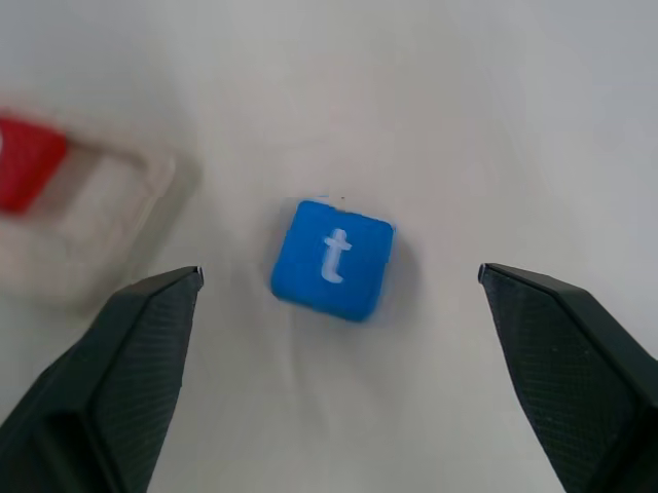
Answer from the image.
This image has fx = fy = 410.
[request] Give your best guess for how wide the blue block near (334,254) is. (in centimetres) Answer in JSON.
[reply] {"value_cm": 3}
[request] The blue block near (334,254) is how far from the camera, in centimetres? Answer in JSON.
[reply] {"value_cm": 12}
